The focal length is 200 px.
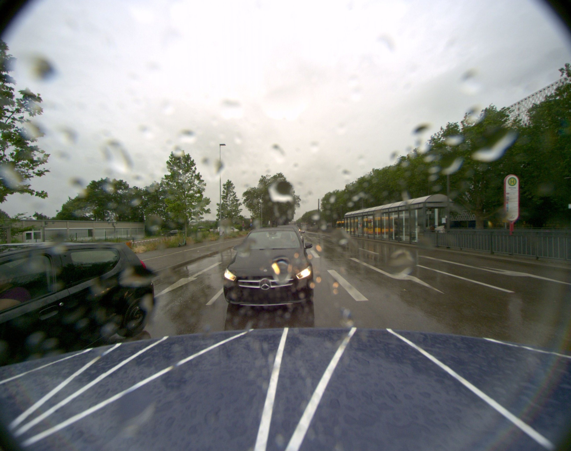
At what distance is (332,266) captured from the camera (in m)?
8.10

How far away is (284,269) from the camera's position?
3620mm

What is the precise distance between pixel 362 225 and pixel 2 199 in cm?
2332

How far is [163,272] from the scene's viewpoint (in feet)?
24.9

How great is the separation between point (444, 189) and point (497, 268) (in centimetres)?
3560

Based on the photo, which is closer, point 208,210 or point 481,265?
point 481,265

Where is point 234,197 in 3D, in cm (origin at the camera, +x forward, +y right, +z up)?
(3068, -790, 467)

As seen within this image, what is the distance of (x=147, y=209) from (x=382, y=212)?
2225 inches

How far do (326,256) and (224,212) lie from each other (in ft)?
76.3

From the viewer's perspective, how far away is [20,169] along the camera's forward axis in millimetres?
7230

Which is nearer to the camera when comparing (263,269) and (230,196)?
(263,269)

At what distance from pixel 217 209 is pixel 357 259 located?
83.2 ft

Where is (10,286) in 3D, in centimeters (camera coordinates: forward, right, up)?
(199, -274, -58)

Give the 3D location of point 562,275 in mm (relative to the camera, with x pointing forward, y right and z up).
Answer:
(5612, 7728, -1327)

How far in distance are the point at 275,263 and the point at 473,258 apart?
355 inches

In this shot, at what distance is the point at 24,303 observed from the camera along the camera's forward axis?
2018mm

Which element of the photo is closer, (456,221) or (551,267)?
(551,267)

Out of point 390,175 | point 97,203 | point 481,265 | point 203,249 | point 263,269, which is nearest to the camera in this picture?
point 263,269

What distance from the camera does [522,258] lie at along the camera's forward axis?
23.3 ft

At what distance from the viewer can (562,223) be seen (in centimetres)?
3449

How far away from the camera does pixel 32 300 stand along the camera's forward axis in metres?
1.92

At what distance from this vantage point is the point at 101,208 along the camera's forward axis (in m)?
53.9

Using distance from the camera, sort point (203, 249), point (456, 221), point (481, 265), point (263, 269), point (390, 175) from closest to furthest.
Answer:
point (263, 269) < point (481, 265) < point (203, 249) < point (390, 175) < point (456, 221)
